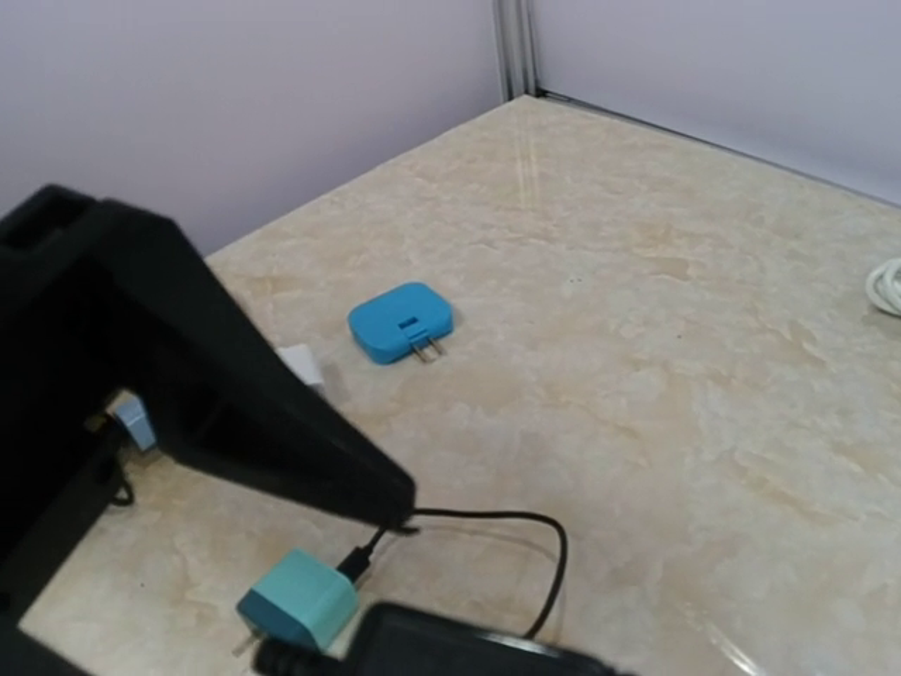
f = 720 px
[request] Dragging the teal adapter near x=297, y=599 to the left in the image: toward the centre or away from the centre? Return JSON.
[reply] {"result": "away from the centre"}
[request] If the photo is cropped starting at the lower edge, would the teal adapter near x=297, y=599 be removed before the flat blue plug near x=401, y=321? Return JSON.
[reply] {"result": "yes"}
